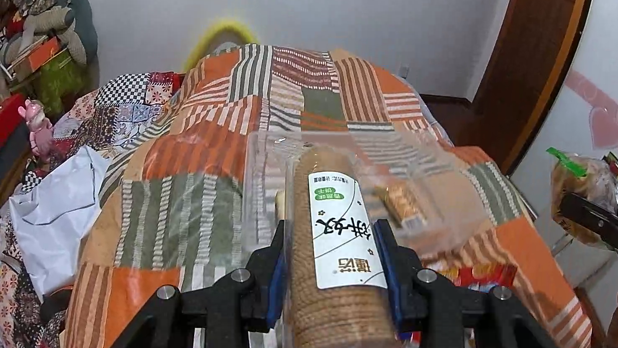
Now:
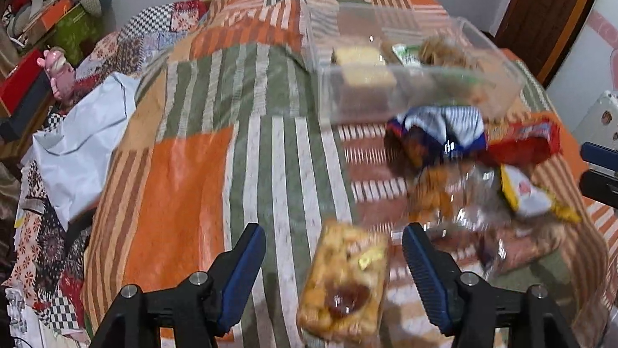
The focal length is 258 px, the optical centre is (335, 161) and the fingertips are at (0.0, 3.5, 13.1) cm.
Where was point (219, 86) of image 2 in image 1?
[168, 220]
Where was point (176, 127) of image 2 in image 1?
[131, 255]
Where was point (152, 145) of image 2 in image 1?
[111, 266]
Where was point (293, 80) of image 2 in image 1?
[237, 220]
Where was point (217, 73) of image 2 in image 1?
[167, 203]
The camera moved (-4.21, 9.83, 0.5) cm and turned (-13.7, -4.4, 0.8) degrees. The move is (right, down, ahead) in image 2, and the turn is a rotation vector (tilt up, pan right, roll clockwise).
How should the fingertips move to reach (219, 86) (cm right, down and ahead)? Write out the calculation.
Match in image 1: (168, 220)
Lens distortion: too large to triangulate
Depth by eye ≈ 27.6 cm
Right of the camera ≈ -13.9 cm
Down from the camera ≈ -9.0 cm
Offset = (right, down, depth) − fingertips = (-13.9, -9.0, 27.6) − (0.0, 3.5, 13.1) = (-13.9, -12.5, 14.5) cm
Between the fingers? no
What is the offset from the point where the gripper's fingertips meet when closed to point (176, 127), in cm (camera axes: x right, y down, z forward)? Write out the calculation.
Match in image 1: (131, 255)
Lens distortion: too large to triangulate
Depth by eye ≈ 25.6 cm
Right of the camera ≈ -18.5 cm
Down from the camera ≈ -3.9 cm
Offset = (right, down, depth) − fingertips = (-18.5, -3.9, 25.6) − (0.0, 3.5, 13.1) = (-18.5, -7.4, 12.5) cm
Between the fingers? no
